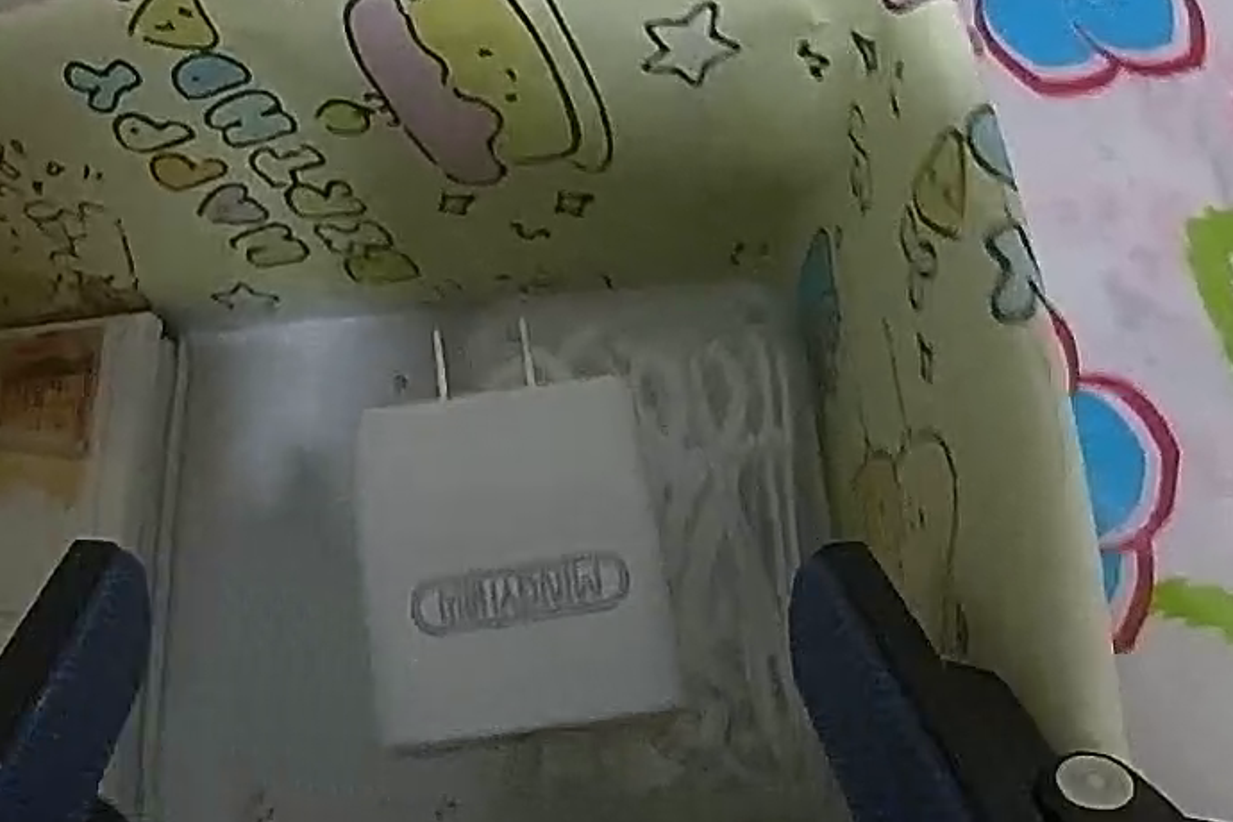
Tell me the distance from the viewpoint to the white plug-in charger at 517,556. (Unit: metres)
~0.135 metres
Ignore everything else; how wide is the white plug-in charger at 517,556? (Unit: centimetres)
~3.8 centimetres
